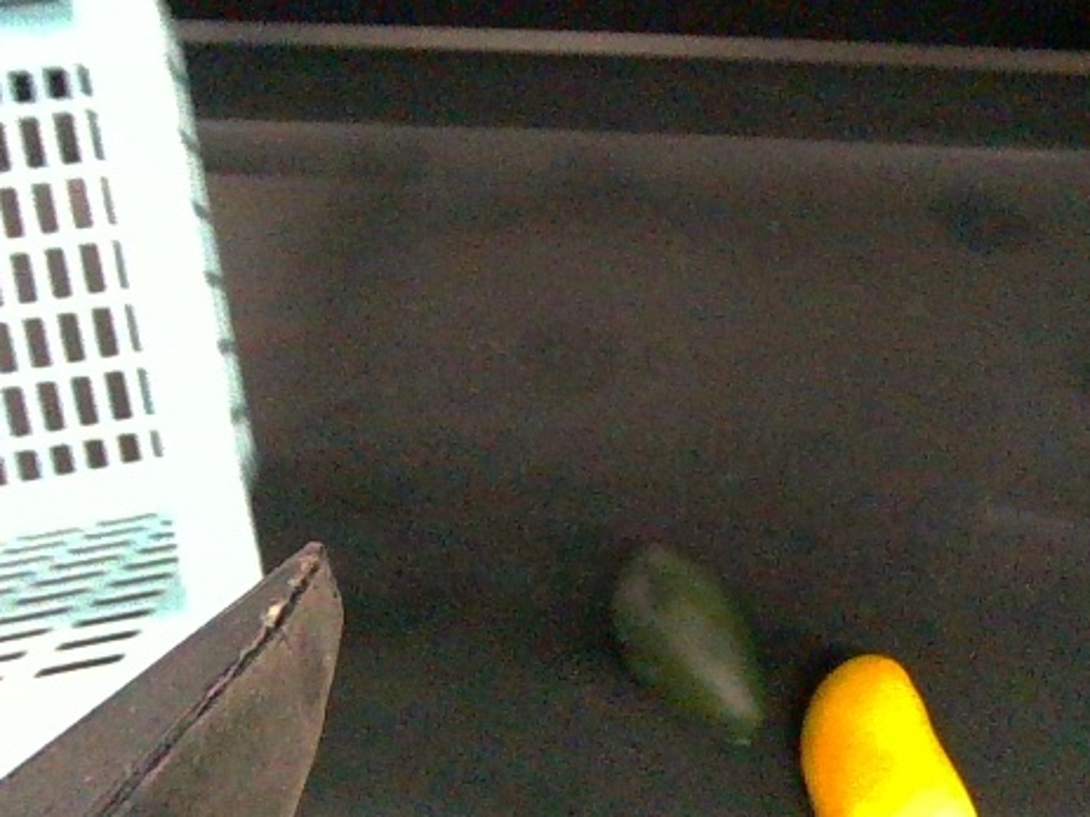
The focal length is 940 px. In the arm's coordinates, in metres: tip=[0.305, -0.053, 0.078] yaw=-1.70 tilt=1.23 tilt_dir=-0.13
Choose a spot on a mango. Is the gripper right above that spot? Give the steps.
Mango: at (893, 794)
Going straight down, the gripper lands: below the picture
Error right in the picture ≈ 0.098 m
Error up in the picture ≈ 0.063 m
Picture right, in the arm's axes = (cos(yaw), sin(yaw)) = (cos(-1.70), sin(-1.70)) = (-0.129, -0.992)
Picture up, in the arm's axes = (-sin(yaw), cos(yaw)) = (0.992, -0.129)
Move = error right × picture right + error up × picture up = 0.098 × (-0.129, -0.992) + 0.063 × (0.992, -0.129) = (0.050, -0.105) m
Target = tip + move = (0.305, -0.053) + (0.050, -0.105) = (0.355, -0.158) m
Distance to move = √(0.050² + (-0.105)²) = 0.116 m
Lined up (within 0.02 m)? 0.116 ≥ 0.02, so no
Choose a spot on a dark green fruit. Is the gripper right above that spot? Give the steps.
Dark green fruit: at (693, 639)
Going straight down, the gripper lands: below the picture
Error right in the picture ≈ 0.020 m
Error up in the picture ≈ 0.131 m
Picture right, in the arm's axes = (cos(yaw), sin(yaw)) = (cos(-1.70), sin(-1.70)) = (-0.129, -0.992)
Picture up, in the arm's axes = (-sin(yaw), cos(yaw)) = (0.992, -0.129)
Move = error right × picture right + error up × picture up = 0.020 × (-0.129, -0.992) + 0.131 × (0.992, -0.129) = (0.127, -0.037) m
Target = tip + move = (0.305, -0.053) + (0.127, -0.037) = (0.432, -0.090) m
Distance to move = √(0.127² + (-0.037)²) = 0.132 m
Lined up (within 0.02 m)? 0.132 ≥ 0.02, so no
